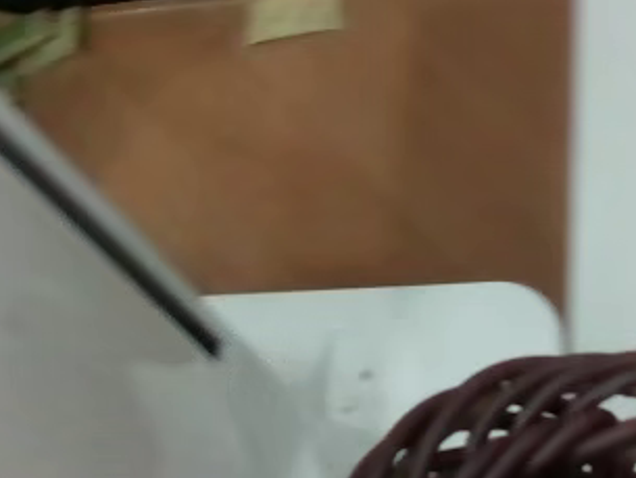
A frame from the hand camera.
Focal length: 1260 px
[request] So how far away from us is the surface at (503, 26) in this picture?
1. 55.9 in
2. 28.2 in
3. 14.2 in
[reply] 3
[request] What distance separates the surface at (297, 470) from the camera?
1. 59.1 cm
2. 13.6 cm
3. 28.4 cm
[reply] 3
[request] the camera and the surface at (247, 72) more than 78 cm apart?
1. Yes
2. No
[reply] 2
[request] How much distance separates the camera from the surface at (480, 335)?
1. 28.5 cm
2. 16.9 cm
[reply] 1
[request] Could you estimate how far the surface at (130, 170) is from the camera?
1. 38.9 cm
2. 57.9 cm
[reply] 1
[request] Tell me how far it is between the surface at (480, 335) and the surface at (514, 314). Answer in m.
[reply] 0.009 m
